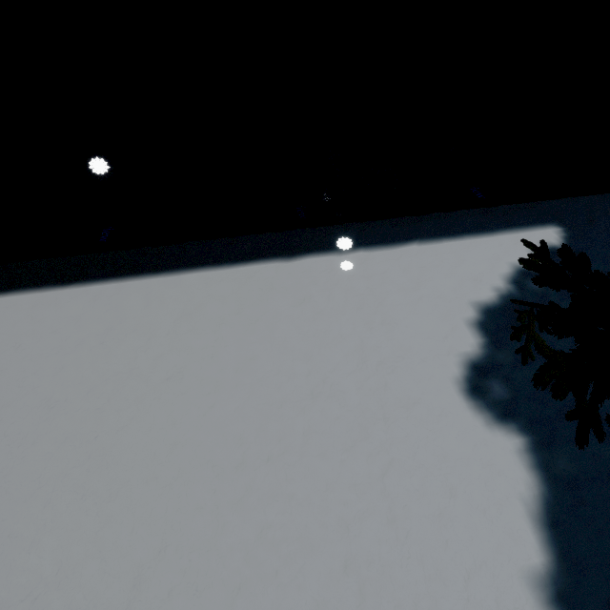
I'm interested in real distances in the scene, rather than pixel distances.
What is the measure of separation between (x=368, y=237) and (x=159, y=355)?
106 inches

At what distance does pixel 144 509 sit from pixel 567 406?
3.24 metres

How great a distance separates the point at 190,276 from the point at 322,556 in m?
2.80

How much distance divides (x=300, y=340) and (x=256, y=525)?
144cm

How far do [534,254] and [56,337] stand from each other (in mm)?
4294

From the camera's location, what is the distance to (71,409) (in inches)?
98.7

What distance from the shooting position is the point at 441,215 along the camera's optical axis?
4.07m

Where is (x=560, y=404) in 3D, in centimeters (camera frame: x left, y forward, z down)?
(-204, 244, 80)

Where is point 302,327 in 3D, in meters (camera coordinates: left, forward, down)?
(0.02, 2.97, 0.22)

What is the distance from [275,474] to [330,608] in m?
0.77

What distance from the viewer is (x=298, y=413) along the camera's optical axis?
2.44 meters

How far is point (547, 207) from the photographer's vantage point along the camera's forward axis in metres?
4.15

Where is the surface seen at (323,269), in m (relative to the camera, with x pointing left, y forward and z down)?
(-0.21, 3.49, -0.41)

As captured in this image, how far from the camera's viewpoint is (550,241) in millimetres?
3695

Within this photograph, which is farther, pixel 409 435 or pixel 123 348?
pixel 123 348

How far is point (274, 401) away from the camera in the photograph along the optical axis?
2.51 m

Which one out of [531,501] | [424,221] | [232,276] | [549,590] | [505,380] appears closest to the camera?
[549,590]

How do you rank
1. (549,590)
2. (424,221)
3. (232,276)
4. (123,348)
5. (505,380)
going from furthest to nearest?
(424,221), (232,276), (123,348), (505,380), (549,590)

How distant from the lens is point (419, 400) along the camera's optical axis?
2.49m

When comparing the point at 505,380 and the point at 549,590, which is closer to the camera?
the point at 549,590

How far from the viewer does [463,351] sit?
276 centimetres

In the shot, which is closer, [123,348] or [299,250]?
[123,348]

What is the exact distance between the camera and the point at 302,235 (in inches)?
152
